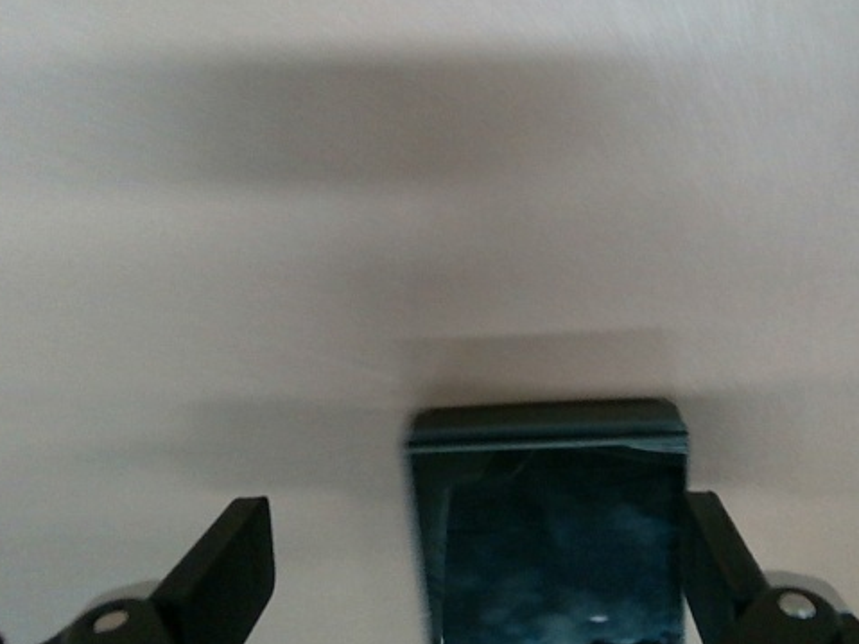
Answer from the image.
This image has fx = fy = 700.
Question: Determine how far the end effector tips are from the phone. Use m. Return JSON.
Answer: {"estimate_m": 0.021}

